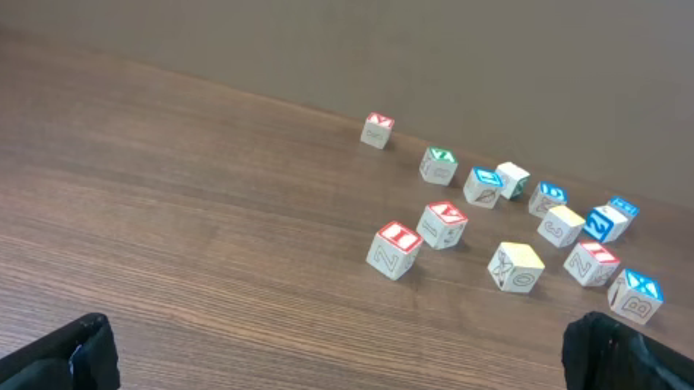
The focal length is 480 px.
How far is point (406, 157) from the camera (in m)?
0.58
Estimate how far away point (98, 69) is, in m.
0.56
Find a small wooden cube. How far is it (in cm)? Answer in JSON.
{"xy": [560, 227], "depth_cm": 48.4}
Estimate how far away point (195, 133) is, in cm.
48.7
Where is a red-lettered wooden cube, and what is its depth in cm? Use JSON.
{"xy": [398, 241], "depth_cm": 37.3}
